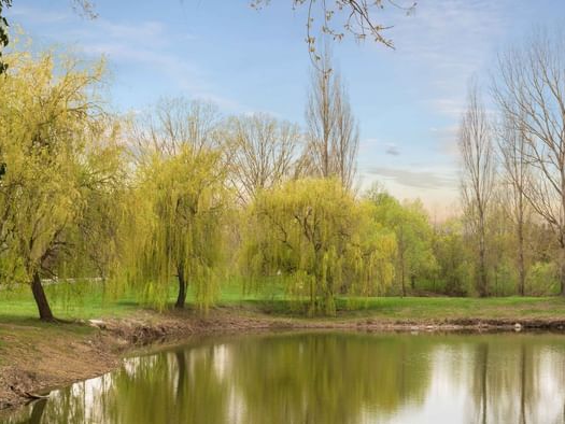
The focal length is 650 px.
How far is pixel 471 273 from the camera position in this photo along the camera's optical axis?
118 ft

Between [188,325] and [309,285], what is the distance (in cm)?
527

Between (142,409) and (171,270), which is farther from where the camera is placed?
(171,270)

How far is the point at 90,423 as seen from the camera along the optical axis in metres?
9.41

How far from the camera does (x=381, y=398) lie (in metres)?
12.0

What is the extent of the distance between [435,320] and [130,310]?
1209 centimetres

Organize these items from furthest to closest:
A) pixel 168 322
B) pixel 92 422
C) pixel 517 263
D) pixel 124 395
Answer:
pixel 517 263 → pixel 168 322 → pixel 124 395 → pixel 92 422

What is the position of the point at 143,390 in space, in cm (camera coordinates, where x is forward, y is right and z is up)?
(1209, -257, -330)

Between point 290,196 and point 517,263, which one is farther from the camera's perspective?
point 517,263

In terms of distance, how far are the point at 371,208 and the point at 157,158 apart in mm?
8905

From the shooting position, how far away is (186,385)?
1288 centimetres

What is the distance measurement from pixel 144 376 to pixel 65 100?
642 centimetres

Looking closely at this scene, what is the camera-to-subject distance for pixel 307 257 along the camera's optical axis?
25.7 metres

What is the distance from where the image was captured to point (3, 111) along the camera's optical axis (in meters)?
13.2

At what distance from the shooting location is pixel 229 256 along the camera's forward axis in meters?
25.7

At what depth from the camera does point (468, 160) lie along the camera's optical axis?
110 ft

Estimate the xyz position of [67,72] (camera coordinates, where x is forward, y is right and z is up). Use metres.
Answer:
(15.17, -5.00, 3.24)

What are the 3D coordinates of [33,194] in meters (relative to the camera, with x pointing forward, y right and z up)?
(13.25, -5.04, 0.36)

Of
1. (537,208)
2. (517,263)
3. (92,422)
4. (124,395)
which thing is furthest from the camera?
(517,263)

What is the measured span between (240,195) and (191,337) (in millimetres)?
11879

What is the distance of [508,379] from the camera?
14268 millimetres

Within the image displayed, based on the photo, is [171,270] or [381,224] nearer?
[171,270]

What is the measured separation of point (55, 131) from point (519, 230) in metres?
24.8
